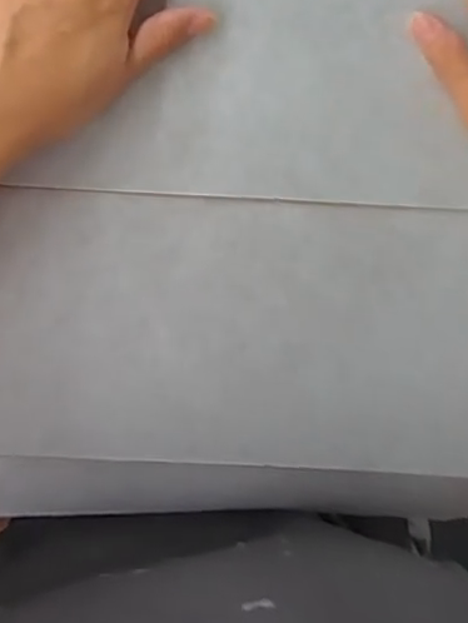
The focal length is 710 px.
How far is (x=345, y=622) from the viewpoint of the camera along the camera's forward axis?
0.312m

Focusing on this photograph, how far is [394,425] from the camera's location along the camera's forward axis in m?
0.381

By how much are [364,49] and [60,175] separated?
16.6 centimetres

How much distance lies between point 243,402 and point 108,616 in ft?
0.364

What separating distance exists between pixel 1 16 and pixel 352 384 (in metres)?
0.242

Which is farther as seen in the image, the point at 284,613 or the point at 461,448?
the point at 461,448

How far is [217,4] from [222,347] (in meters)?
0.171

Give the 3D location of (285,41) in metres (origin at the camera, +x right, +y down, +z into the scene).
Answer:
(0.026, -0.137, 0.342)

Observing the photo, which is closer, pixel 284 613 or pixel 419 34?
pixel 284 613

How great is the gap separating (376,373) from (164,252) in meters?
0.123

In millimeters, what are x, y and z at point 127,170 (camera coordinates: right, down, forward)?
(-53, -70, 338)

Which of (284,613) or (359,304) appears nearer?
(284,613)

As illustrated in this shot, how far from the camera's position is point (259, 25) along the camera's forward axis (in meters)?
0.339

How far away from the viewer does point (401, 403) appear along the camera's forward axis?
0.379 meters

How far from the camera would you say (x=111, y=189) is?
0.338m

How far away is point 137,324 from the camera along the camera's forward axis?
0.351m

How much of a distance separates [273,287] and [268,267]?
0.033ft

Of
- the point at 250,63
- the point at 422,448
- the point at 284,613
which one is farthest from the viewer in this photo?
the point at 422,448

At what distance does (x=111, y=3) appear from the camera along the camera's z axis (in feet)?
0.981

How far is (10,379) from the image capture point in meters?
0.345

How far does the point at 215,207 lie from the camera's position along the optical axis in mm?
344

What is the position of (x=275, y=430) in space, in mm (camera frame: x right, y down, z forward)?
(20, 56, 374)

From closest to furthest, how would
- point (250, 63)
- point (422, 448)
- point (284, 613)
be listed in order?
point (284, 613)
point (250, 63)
point (422, 448)
